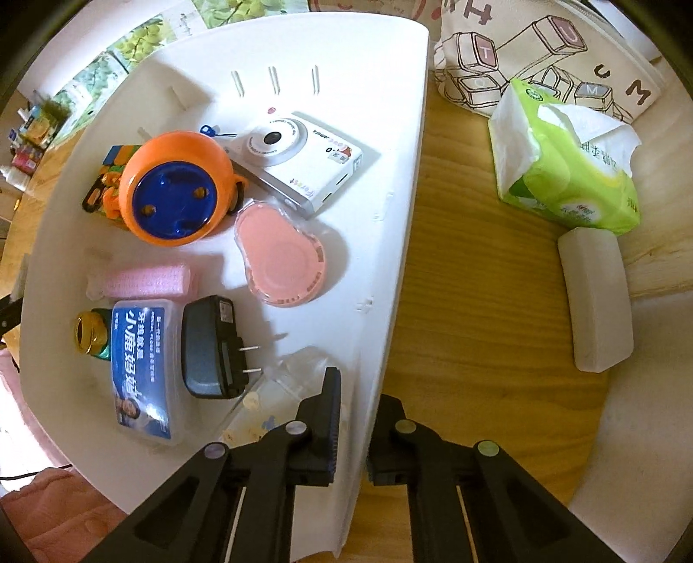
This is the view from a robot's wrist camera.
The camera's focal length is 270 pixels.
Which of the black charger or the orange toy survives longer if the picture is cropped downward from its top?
The black charger

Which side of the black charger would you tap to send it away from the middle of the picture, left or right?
Right

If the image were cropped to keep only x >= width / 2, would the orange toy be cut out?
Yes

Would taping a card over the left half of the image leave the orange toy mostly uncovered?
No

